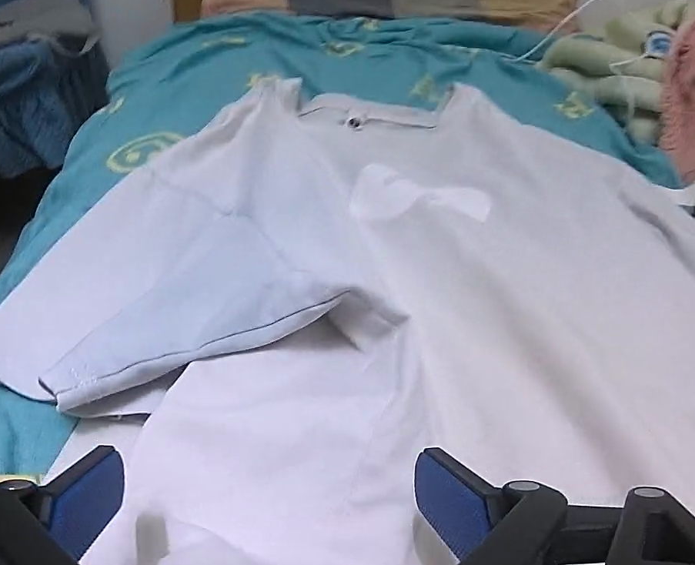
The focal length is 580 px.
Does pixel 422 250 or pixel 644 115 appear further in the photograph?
pixel 644 115

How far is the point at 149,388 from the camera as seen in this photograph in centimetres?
23.6

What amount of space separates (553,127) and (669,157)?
0.454 feet

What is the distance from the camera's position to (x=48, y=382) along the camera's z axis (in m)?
0.224

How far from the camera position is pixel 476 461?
0.216 m

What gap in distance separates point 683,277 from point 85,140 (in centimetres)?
56.2

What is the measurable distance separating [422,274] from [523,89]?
1.555 feet

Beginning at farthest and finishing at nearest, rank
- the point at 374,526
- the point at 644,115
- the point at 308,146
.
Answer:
1. the point at 644,115
2. the point at 308,146
3. the point at 374,526

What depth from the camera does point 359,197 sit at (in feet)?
1.209

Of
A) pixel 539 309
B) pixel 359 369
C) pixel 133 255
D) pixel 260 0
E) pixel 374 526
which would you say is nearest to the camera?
pixel 374 526

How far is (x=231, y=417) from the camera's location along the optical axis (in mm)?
225

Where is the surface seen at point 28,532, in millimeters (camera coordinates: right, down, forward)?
(-48, 38, 72)

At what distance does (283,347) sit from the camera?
0.260 metres

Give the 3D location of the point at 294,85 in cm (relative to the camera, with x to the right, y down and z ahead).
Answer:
(-4.7, -19.0, 53.4)

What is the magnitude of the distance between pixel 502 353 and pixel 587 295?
0.223ft

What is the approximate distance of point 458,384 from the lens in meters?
0.250

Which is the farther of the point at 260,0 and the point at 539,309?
the point at 260,0

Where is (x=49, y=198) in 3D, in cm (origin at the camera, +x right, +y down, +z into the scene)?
(-25.3, -7.6, 44.6)

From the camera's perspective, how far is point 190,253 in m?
0.324

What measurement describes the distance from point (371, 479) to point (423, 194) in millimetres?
206

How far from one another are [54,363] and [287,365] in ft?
0.368

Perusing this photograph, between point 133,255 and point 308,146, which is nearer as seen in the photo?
point 133,255

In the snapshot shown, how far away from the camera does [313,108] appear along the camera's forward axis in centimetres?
53.4
